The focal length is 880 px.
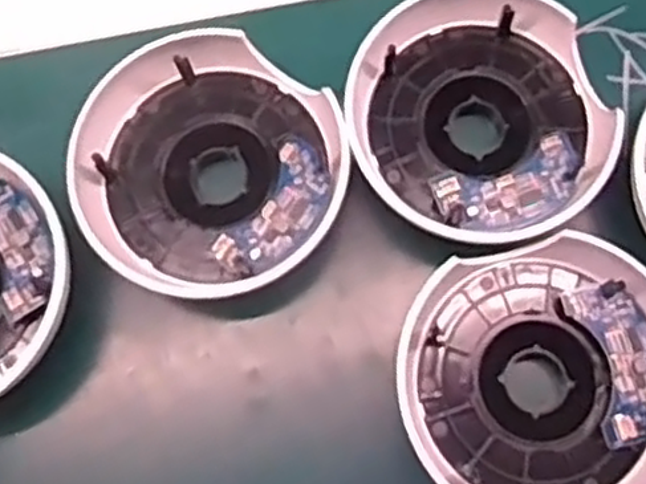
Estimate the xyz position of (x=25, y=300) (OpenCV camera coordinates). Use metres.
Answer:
(-0.125, 0.024, 0.382)

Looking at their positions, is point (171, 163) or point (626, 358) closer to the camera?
point (626, 358)

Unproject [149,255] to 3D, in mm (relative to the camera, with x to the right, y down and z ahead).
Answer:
(-76, 5, 390)

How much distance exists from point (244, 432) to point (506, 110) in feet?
0.610

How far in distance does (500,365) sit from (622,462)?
0.061m

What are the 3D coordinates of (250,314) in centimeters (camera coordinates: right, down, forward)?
(-3.3, 3.2, 40.2)

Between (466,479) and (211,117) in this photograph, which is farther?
(211,117)

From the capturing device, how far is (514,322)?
378 millimetres

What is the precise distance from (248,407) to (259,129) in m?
0.123

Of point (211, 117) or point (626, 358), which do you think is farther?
point (211, 117)

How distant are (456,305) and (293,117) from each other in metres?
0.112

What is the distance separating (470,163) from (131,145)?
6.05 inches

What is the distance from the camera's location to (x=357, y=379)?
392 millimetres

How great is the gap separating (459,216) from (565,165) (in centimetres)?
5.3

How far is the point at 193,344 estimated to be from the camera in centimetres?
39.7

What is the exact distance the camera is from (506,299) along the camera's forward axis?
0.380 meters

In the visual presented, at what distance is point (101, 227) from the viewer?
38.4cm

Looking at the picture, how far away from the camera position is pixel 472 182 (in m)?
0.384

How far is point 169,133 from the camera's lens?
1.323 feet

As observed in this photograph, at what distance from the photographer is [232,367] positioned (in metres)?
0.392

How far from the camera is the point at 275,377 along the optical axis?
1.280 ft
